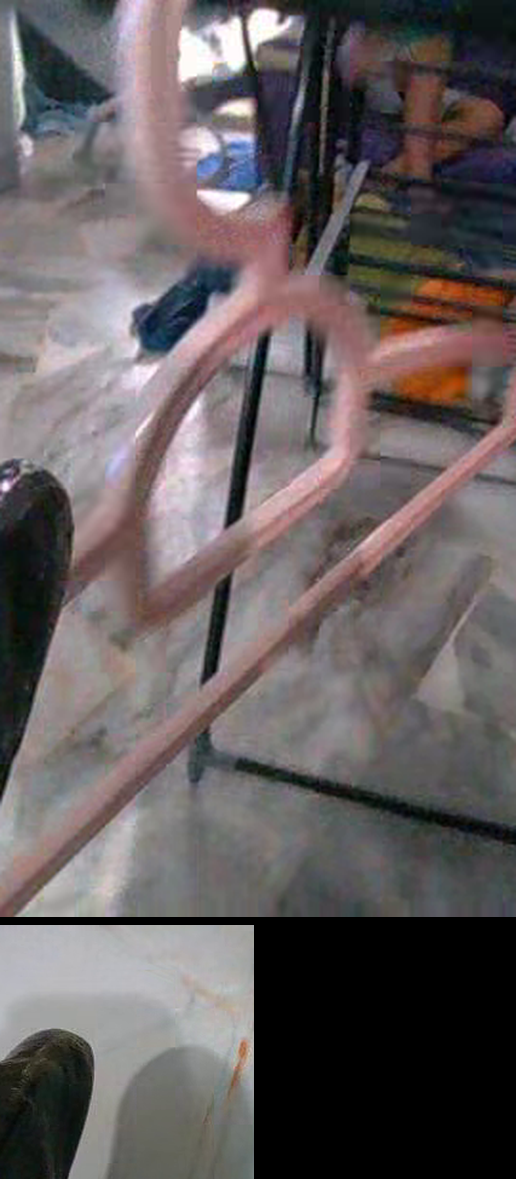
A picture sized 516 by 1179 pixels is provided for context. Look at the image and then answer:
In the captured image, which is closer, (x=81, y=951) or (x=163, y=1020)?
(x=163, y=1020)

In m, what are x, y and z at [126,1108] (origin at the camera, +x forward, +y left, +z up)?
(0.130, 0.000, -0.014)

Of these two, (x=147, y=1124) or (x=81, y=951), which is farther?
(x=81, y=951)

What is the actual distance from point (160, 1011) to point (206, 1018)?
16 mm

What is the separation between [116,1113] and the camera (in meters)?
0.130

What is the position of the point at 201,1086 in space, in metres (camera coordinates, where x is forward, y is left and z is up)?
(0.131, -0.020, -0.009)

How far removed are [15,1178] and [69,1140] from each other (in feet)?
0.085

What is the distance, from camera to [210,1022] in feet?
0.497

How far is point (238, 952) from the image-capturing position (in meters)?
0.181

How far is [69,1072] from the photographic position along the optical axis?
9.4cm

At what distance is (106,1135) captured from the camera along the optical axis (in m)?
0.124

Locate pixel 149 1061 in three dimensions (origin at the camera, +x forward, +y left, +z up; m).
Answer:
(0.144, -0.007, -0.003)

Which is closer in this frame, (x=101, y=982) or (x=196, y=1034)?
(x=196, y=1034)

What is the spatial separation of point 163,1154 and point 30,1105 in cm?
5.0

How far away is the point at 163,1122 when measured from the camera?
124 millimetres

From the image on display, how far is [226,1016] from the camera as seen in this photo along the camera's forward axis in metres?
0.152

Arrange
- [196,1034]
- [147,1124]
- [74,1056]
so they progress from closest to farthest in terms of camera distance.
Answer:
1. [74,1056]
2. [147,1124]
3. [196,1034]

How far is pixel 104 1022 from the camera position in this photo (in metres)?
0.163

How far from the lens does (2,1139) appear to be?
6.8cm

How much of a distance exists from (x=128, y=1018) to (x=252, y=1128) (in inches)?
2.41

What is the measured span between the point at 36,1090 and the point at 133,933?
0.465 ft

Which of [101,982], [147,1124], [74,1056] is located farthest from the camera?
[101,982]
